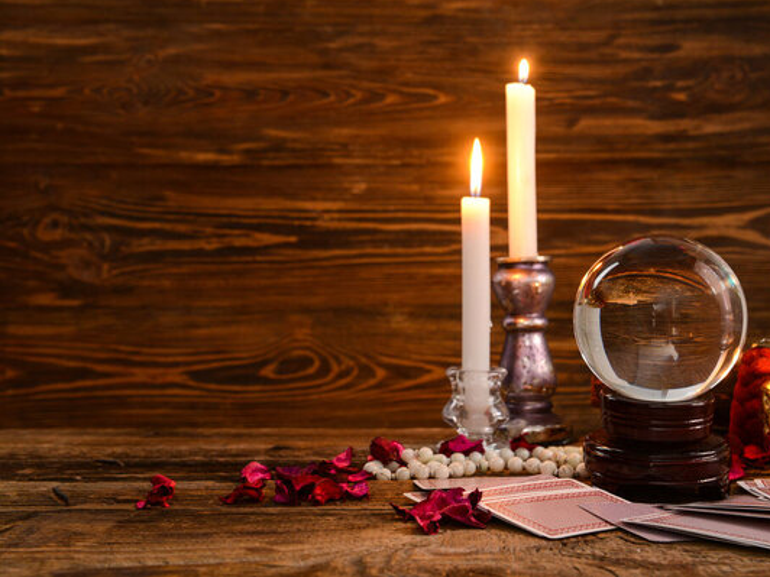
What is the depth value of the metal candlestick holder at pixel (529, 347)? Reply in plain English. In camera coordinates, the metal candlestick holder at pixel (529, 347) has a depth of 0.940 meters.
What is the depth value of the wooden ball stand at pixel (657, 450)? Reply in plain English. In camera coordinates, the wooden ball stand at pixel (657, 450) has a depth of 0.778 meters.
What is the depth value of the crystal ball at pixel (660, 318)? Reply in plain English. In camera coordinates, the crystal ball at pixel (660, 318) has a depth of 0.776 meters.
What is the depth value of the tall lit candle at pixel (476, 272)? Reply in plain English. In camera coordinates, the tall lit candle at pixel (476, 272) has a depth of 0.890 meters.
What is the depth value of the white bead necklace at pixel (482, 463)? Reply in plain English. In camera coordinates, the white bead necklace at pixel (482, 463) has a depth of 0.861 meters.
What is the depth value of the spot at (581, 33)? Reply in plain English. In camera coordinates, the spot at (581, 33) has a depth of 1.251 meters.
